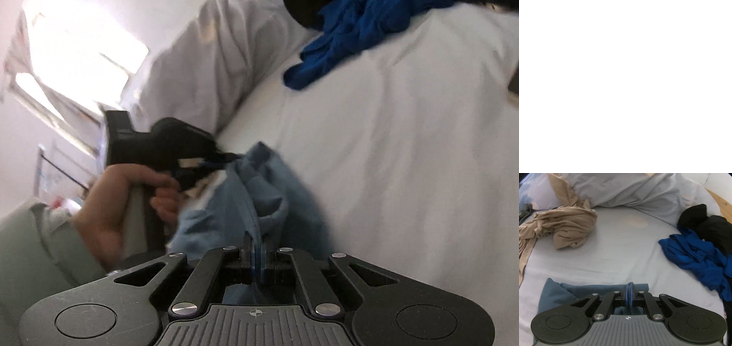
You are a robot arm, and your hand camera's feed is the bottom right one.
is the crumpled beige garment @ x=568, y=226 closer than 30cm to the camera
Yep
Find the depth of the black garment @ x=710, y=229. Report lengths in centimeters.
About 32.1cm.
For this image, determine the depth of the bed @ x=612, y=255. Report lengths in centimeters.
The camera is 23.4cm from the bed @ x=612, y=255.
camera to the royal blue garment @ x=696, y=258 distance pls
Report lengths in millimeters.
Around 288mm.
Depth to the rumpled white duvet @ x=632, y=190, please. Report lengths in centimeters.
Roughly 33.3cm from the viewpoint.
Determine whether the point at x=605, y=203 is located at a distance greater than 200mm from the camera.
Yep
